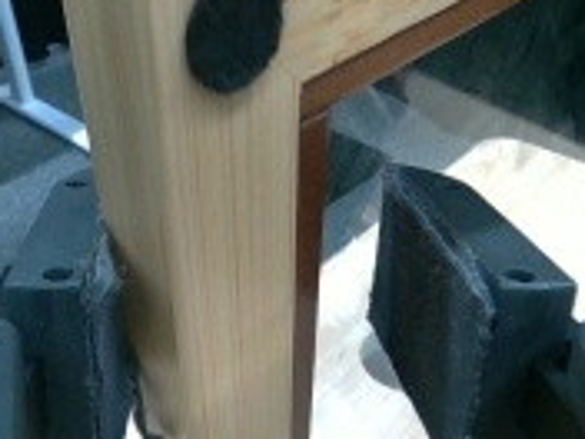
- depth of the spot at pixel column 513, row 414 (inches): 3.3
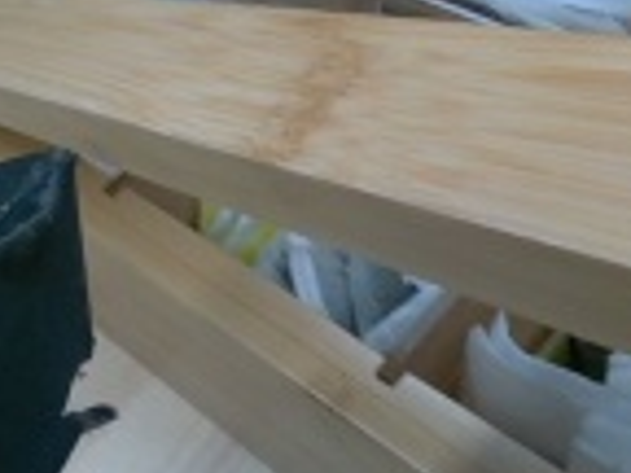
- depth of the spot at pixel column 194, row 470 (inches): 9.0
